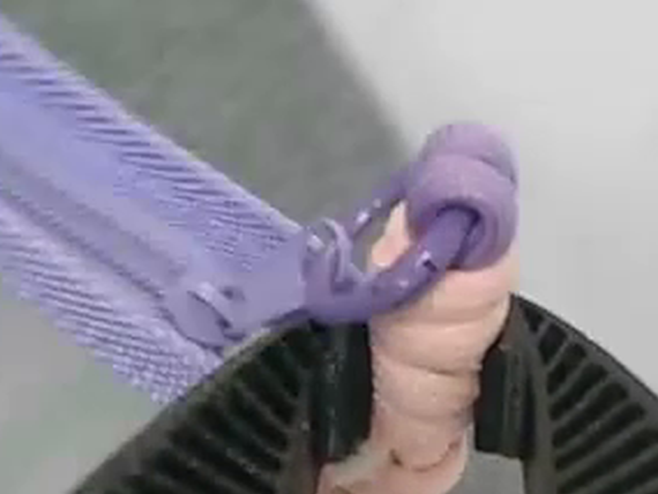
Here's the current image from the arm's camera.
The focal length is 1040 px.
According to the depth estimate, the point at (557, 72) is 41 cm from the camera.
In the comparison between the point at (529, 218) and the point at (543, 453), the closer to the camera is the point at (543, 453).
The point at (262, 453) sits 11 cm from the camera.
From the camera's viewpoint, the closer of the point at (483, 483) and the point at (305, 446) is the point at (305, 446).
